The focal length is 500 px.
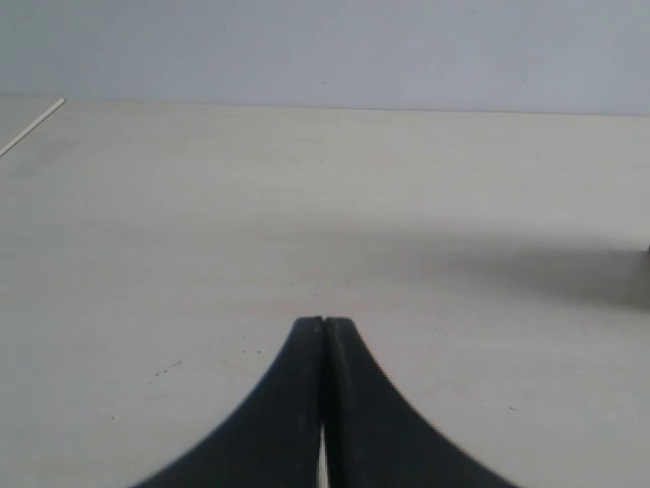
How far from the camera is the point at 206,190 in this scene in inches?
19.63

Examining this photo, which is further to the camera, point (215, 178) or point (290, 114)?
point (290, 114)

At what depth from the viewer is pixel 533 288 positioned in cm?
39.0

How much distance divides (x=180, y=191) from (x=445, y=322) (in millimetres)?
286

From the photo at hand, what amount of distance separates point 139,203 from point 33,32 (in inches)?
12.95

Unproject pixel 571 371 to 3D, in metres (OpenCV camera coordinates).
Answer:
(0.161, 0.097, 0.327)

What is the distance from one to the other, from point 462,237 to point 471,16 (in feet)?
1.01

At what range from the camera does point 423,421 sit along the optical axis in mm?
76

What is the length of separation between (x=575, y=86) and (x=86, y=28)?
2.035 ft

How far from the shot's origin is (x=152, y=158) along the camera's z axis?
55.2 centimetres

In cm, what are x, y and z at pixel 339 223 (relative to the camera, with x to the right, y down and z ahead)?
(1.5, 0.2, 45.6)

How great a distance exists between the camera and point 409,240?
1.432 feet

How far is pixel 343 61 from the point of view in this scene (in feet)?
2.09

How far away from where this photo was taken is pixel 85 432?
0.945 ft

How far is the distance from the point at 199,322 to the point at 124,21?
44.2 centimetres

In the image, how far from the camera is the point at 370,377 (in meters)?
0.09

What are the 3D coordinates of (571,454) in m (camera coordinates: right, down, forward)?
(0.138, 0.130, 0.281)

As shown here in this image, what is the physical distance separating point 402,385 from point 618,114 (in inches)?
21.32

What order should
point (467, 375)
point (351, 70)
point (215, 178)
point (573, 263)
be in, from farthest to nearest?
point (351, 70) > point (215, 178) > point (573, 263) > point (467, 375)

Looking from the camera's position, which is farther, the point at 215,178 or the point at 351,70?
the point at 351,70

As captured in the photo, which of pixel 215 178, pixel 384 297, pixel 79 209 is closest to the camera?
pixel 384 297

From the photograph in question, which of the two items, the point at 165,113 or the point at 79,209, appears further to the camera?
the point at 165,113

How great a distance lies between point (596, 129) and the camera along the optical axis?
2.046 feet
